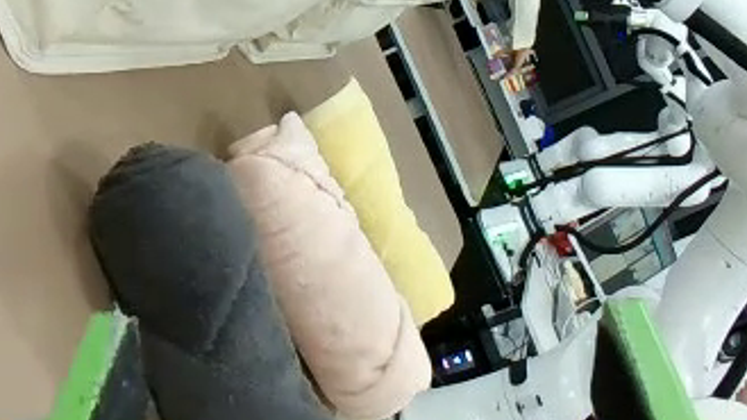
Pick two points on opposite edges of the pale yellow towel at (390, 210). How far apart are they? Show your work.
Real size ≈ 20.5 cm
Edges: (330, 99), (444, 308)
Size in pixels = √((444 − 330)² + (308 − 99)²) = 238 px
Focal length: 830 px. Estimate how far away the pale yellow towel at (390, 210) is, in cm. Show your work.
Depth = focal length × real size ÷ size in pixels = 830 × 20.5 ÷ 238 = 71.5 cm
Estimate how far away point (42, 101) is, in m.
0.40
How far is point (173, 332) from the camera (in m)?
0.36
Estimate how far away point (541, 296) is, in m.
2.37
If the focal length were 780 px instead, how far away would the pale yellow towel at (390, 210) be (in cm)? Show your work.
Depth = focal length × real size ÷ size in pixels = 780 × 20.5 ÷ 238 = 67.2 cm
